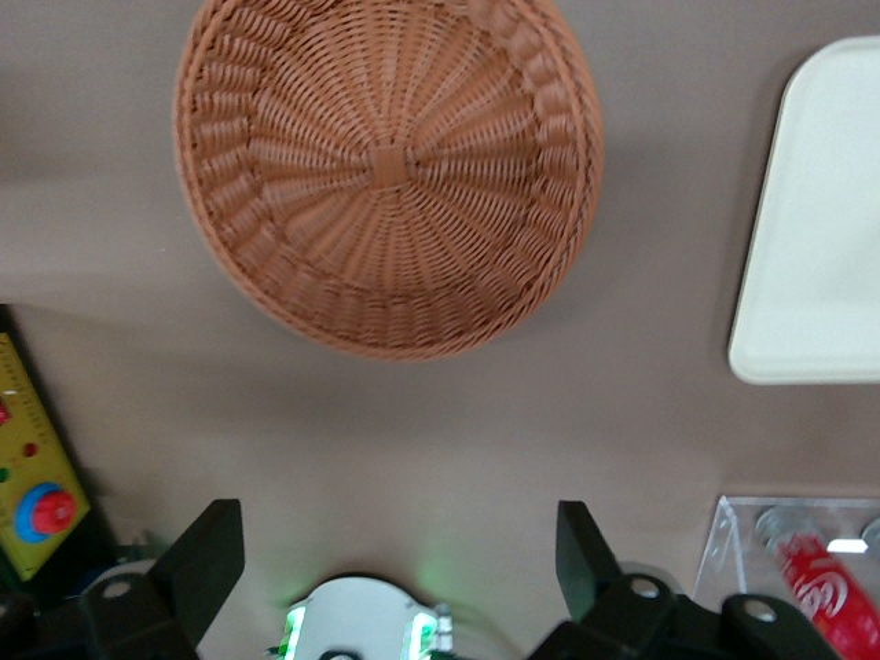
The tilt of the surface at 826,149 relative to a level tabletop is 1 deg.
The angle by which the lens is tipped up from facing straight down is 28 deg.
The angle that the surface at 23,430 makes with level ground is 89 deg.
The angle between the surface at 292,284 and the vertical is 31 deg.
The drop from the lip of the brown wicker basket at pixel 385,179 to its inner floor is 1.8 inches.
